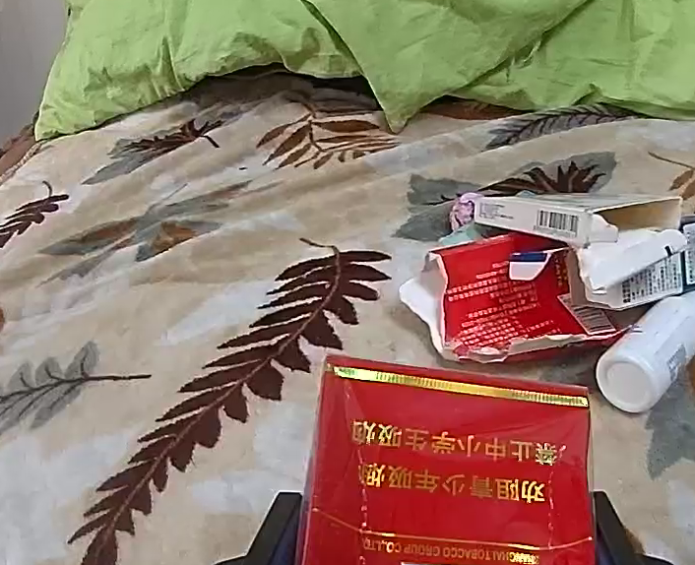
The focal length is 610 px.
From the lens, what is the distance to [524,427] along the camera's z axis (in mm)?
109

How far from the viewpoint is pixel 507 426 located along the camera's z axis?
0.109 m

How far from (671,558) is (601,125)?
1.383ft

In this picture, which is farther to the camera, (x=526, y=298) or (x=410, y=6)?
(x=410, y=6)

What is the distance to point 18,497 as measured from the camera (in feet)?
0.733

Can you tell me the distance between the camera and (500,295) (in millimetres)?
276

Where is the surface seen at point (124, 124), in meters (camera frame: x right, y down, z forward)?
(-0.251, -0.178, 0.627)

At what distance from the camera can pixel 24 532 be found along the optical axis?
0.207m

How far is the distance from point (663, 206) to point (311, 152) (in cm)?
31.3

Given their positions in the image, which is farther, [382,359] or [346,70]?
[346,70]

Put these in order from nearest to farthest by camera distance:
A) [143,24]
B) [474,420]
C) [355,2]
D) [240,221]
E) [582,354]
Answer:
[474,420]
[582,354]
[240,221]
[355,2]
[143,24]

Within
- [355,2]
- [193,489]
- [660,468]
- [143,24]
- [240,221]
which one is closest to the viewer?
[660,468]

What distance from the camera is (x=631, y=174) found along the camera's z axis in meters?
0.410

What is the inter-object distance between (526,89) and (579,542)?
1.710 feet

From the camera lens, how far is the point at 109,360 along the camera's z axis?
11.67 inches

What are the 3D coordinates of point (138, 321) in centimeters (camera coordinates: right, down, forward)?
(-11.7, 1.9, 32.2)

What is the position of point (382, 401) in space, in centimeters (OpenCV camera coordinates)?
(0.6, 2.2, 11.2)

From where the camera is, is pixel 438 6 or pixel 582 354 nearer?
pixel 582 354

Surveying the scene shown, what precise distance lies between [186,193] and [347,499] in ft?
1.314

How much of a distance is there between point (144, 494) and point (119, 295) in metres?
0.157

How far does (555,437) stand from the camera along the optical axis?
0.354 feet

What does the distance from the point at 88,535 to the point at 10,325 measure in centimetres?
19.6

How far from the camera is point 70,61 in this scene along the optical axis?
0.649 m
